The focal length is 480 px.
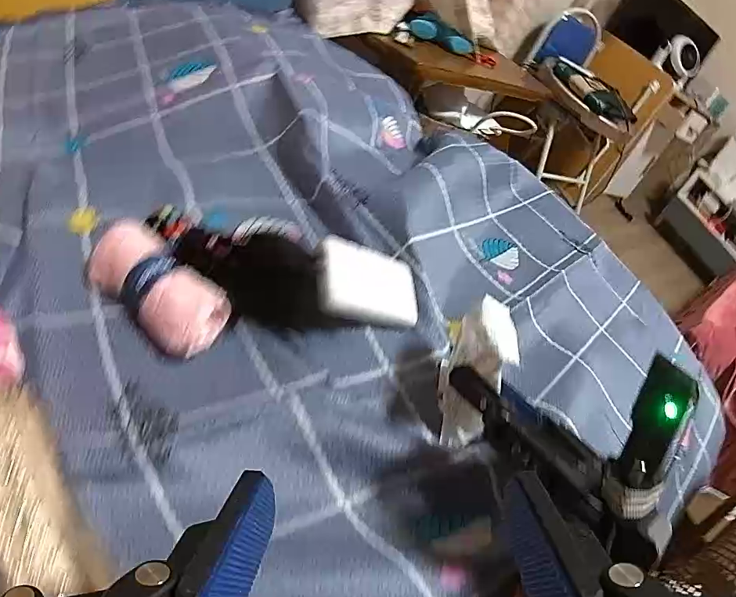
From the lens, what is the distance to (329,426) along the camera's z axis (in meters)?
0.325

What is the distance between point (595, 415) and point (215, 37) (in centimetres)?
68.0

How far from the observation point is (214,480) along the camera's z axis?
0.884 feet

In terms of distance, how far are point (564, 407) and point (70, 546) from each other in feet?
1.359

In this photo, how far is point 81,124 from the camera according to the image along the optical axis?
500mm

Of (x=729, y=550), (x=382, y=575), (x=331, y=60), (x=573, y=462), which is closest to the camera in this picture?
(x=573, y=462)

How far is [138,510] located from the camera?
0.239 metres

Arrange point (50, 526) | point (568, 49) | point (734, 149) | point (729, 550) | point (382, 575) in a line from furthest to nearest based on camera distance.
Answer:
point (734, 149) > point (568, 49) > point (729, 550) > point (382, 575) > point (50, 526)

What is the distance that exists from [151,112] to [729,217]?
8.975 feet

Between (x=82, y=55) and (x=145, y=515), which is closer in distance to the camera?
(x=145, y=515)

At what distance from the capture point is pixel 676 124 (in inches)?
68.87

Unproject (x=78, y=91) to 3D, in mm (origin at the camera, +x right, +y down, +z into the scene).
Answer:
(-385, -287, 517)

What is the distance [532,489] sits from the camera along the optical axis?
0.326 feet

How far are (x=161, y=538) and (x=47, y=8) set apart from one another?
876 millimetres

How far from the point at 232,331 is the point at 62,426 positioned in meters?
0.148

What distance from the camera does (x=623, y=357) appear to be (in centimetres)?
51.3

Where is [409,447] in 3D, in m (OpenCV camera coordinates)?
(0.030, 0.108, 0.335)

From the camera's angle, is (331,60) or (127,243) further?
(331,60)

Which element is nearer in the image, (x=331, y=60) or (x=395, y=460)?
(x=395, y=460)

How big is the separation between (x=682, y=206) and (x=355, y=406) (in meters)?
2.636

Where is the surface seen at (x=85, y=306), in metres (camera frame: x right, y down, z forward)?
(-0.213, 0.001, 0.320)

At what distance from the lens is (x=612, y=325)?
0.550 meters

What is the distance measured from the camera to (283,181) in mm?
507
